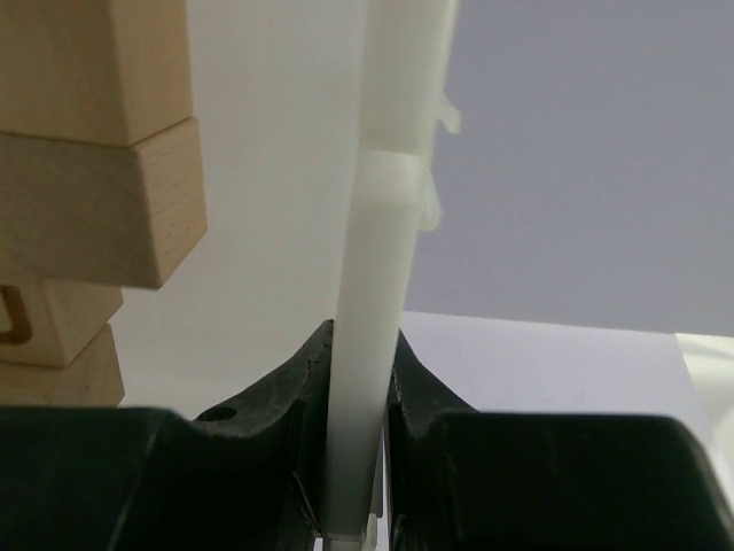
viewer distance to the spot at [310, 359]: 10.6 cm
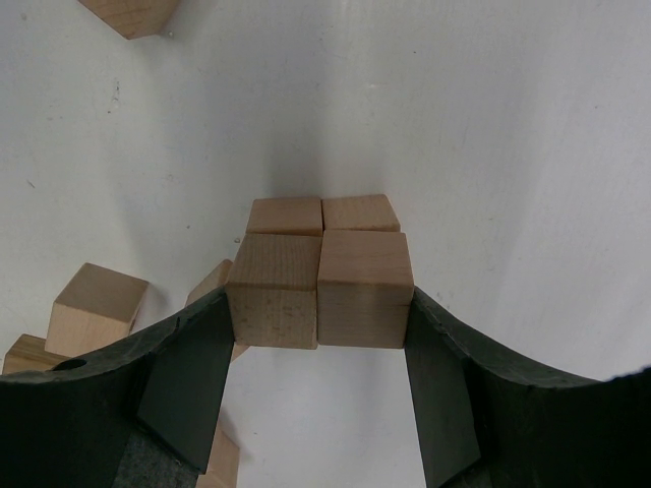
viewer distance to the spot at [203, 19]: 14.1 cm
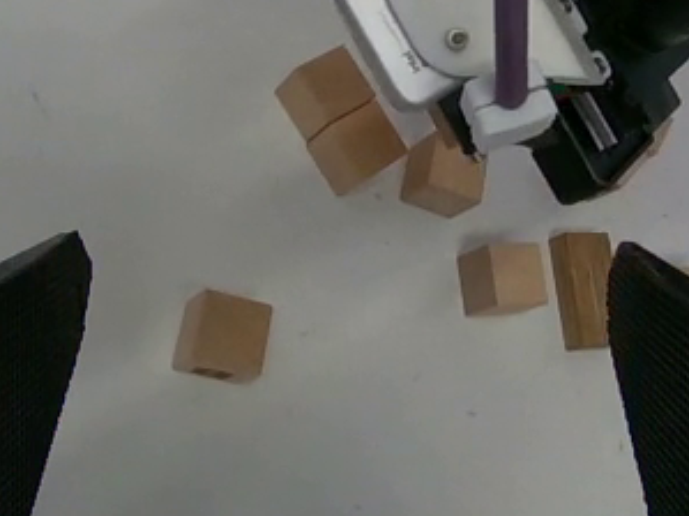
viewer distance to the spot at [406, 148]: 45.0 cm
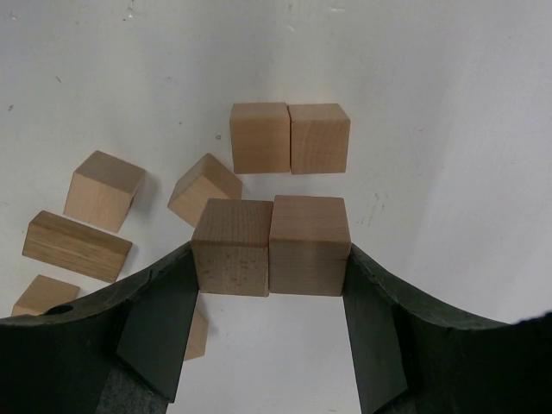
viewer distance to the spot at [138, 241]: 23.5 cm
